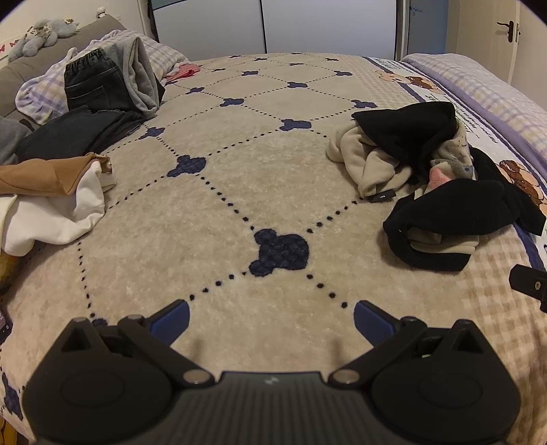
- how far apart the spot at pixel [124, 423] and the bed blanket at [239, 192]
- about 0.287 m
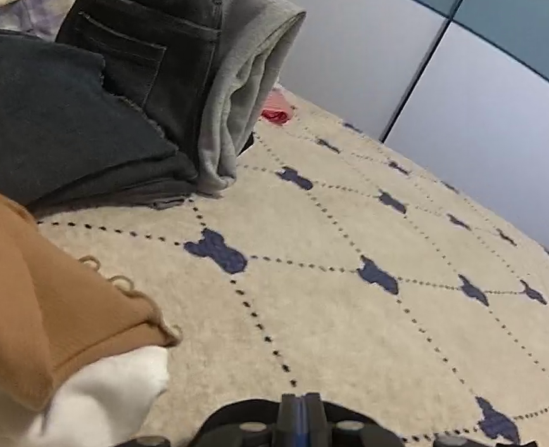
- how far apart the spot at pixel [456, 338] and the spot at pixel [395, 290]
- about 0.090 m
